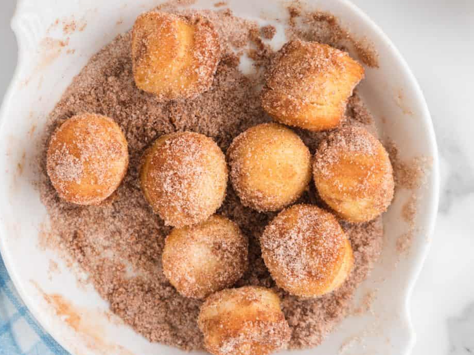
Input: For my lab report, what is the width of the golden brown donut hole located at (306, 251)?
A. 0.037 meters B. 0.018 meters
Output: A
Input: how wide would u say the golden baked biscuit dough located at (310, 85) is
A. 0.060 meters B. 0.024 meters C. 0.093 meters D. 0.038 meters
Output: D
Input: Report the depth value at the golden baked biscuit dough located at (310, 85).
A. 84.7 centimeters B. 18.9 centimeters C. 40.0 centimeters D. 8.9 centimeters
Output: C
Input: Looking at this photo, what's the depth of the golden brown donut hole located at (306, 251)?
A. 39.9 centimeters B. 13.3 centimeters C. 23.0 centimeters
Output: A
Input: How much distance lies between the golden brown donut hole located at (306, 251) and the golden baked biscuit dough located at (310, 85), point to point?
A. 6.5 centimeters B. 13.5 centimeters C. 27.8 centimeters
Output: A
